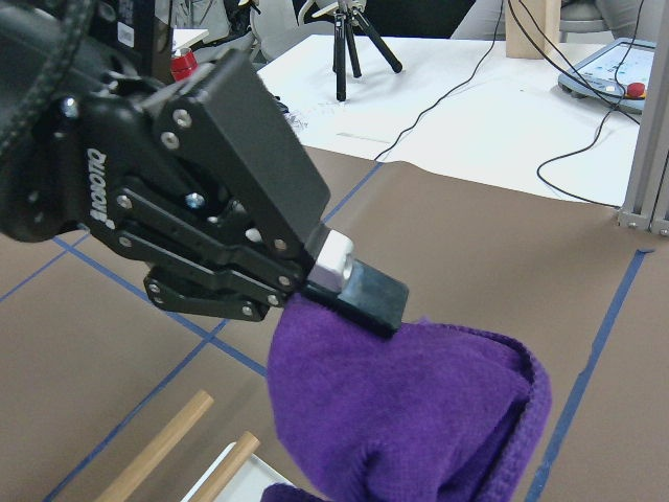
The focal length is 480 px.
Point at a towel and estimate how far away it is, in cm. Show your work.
Location: (419, 407)
Endpoints: (269, 389), (539, 440)
Span in pixels = sqrt((539 - 269)**2 + (440 - 389)**2) = 275 px
Real span ~ 9.0 cm
Depth = focal length * real span / span in pixels = 480 * 9.0 / 275 = 15.7 cm
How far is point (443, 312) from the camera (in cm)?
55.9
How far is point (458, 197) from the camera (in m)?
0.699
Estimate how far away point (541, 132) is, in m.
0.941
